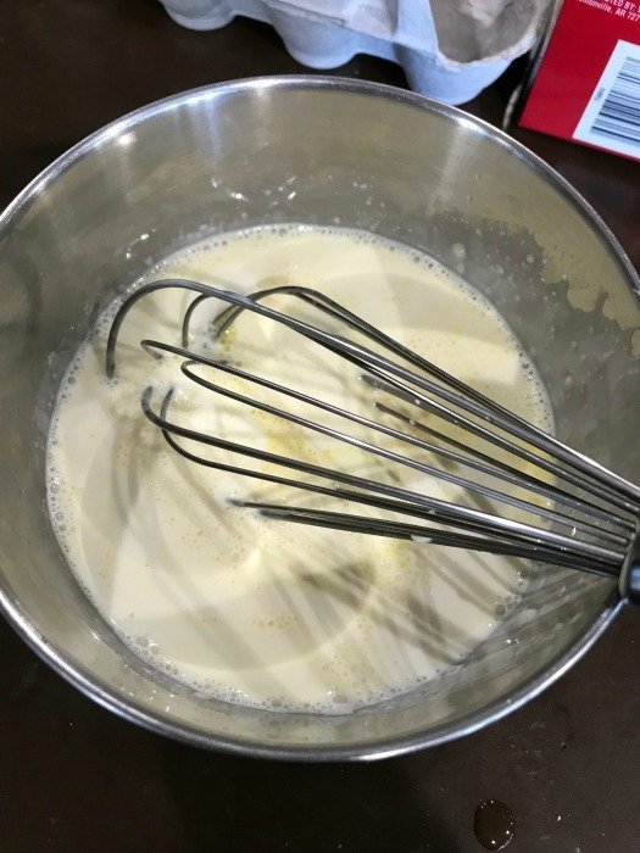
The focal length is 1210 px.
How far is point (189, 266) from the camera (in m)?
0.439
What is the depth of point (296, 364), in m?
0.422
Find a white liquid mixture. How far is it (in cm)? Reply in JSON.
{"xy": [246, 559], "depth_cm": 38.9}
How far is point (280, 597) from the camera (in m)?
0.384
